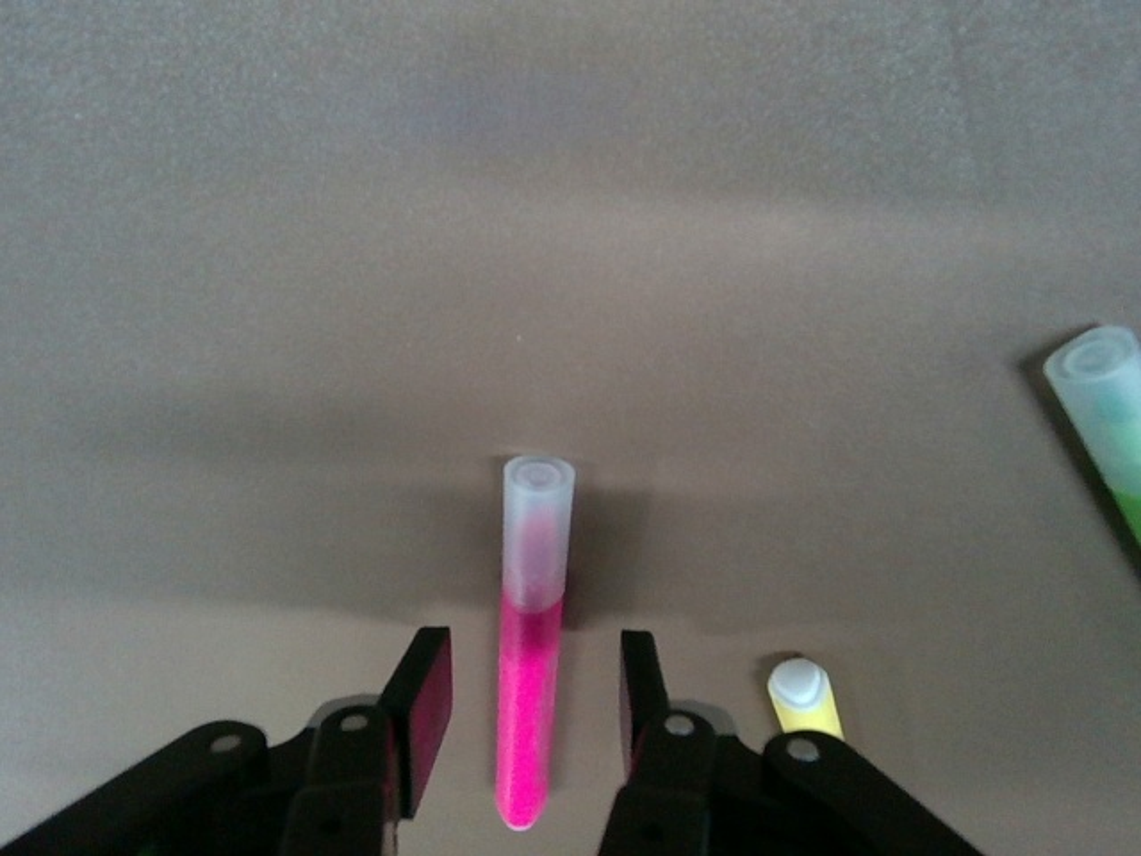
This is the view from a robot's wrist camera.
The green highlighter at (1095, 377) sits 13cm from the camera.
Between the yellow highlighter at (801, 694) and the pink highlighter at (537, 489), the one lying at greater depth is the yellow highlighter.
